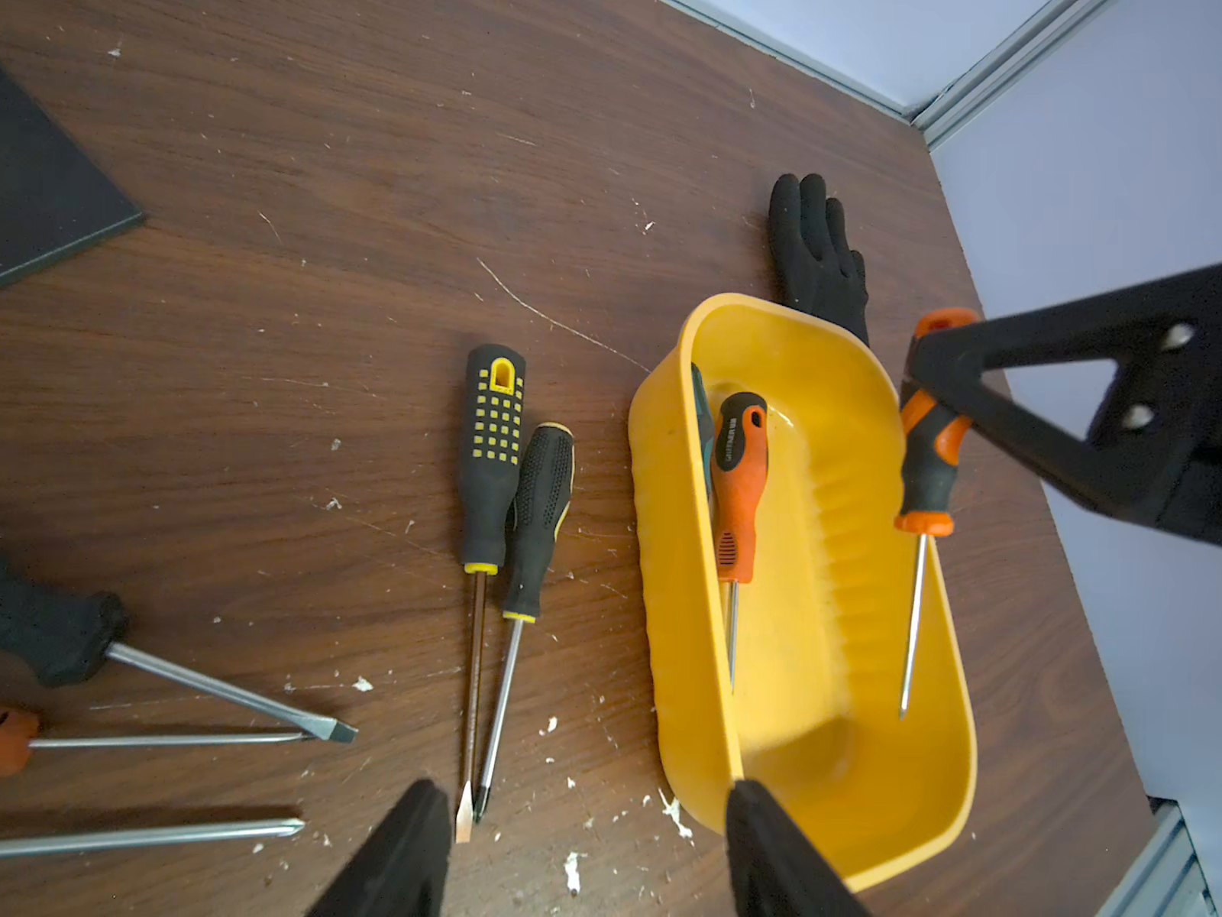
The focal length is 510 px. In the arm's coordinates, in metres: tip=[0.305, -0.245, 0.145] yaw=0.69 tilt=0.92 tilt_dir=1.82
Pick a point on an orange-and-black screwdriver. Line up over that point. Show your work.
Orange-and-black screwdriver: pixel (928, 468)
Spot straight below the gripper: (421, 733)
Error right in the picture ~ 0.151 m
Error up in the picture ~ 0.090 m
Picture right, in the arm's axes = (cos(yaw), sin(yaw)) = (cos(0.69), sin(0.69)) = (0.771, 0.637)
Picture up, in the arm's axes = (-sin(yaw), cos(yaw)) = (-0.637, 0.771)
Move = error right * picture right + error up * picture up = 0.151 * (0.771, 0.637) + 0.090 * (-0.637, 0.771) = (0.059, 0.166) m
Goal = tip + move = (0.305, -0.245) + (0.059, 0.166) = (0.364, -0.079) m
Length of the move = sqrt(0.059**2 + 0.166**2) = 0.176 m
Lined up already (within 0.02 m)? 0.176 >= 0.02, so no
